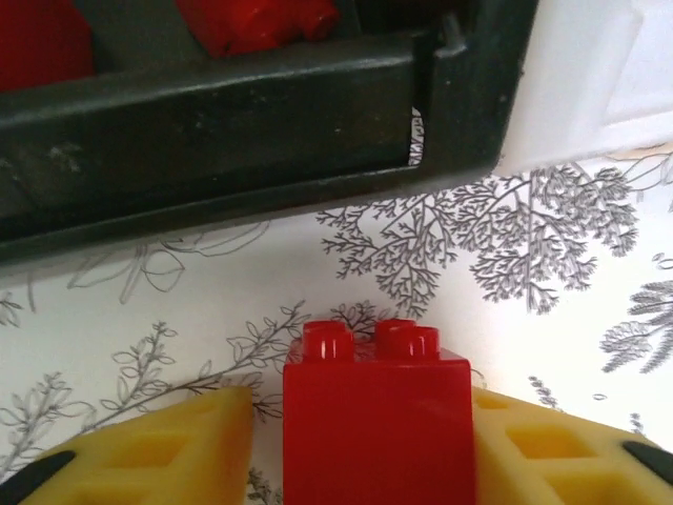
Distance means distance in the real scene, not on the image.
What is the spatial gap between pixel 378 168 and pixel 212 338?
5.7 centimetres

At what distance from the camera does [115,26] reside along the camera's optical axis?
0.323 feet

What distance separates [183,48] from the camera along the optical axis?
0.325ft

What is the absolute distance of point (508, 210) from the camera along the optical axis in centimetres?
10.4

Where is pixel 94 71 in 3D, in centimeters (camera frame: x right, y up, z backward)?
(-5.9, 4.4, -9.7)

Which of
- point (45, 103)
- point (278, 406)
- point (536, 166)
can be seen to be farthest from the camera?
point (278, 406)

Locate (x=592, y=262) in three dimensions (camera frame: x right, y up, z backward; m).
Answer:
(0.065, -0.002, -0.105)

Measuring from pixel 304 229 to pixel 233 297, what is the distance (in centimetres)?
2.3

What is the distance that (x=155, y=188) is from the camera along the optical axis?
0.206 ft

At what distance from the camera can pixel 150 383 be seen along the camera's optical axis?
94 mm

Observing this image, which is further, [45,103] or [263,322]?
[263,322]

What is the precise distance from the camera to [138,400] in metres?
0.094

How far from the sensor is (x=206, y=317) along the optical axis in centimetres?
9.6

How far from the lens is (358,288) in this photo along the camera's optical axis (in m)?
0.100

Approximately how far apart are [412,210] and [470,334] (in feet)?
0.110

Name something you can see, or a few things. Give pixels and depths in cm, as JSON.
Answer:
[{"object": "red lego", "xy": [376, 416], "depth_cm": 6.9}]

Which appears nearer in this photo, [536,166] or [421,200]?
[536,166]
